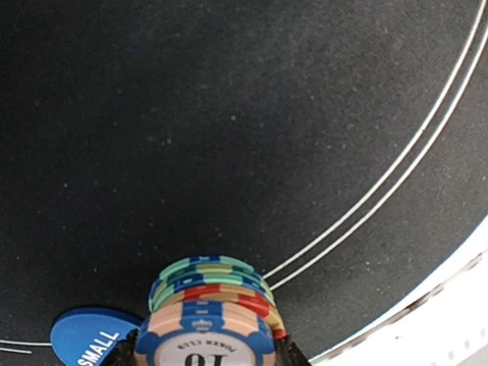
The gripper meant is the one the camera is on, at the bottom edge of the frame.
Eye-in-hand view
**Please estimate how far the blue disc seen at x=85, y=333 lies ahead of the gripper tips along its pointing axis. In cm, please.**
Around 1.6 cm.

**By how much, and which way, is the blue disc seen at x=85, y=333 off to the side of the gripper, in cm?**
Left: 4.5 cm.

